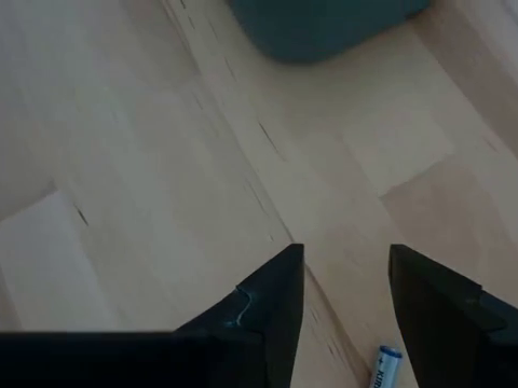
gripper-frame in-plane gripper move to the small battery: right: 2.4 cm and down: 6.5 cm
fingertip plane to the small battery: 2.1 cm
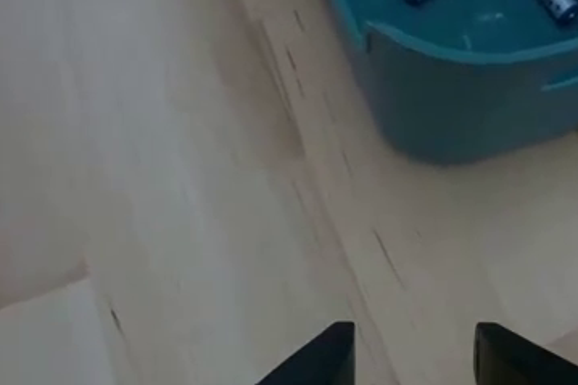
gripper-frame in-plane gripper move to the teal tray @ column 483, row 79: right: 2.2 cm and up: 4.9 cm
fingertip plane to the teal tray: 5.4 cm
